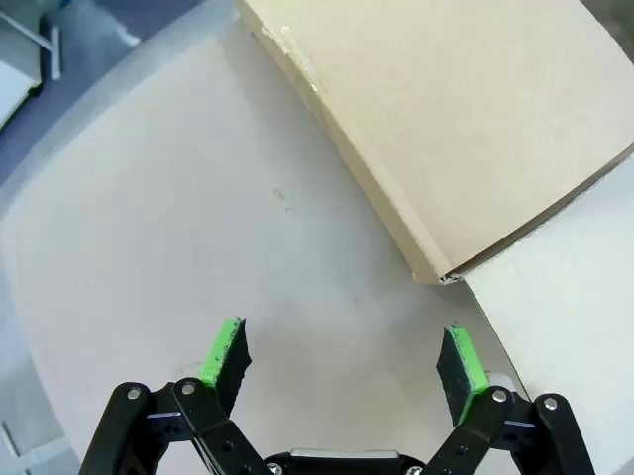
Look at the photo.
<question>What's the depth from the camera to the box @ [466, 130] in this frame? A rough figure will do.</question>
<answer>12 cm.</answer>
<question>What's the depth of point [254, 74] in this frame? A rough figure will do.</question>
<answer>27 cm.</answer>
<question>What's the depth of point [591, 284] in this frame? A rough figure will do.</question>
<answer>12 cm.</answer>
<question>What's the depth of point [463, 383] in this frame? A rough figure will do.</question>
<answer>11 cm.</answer>
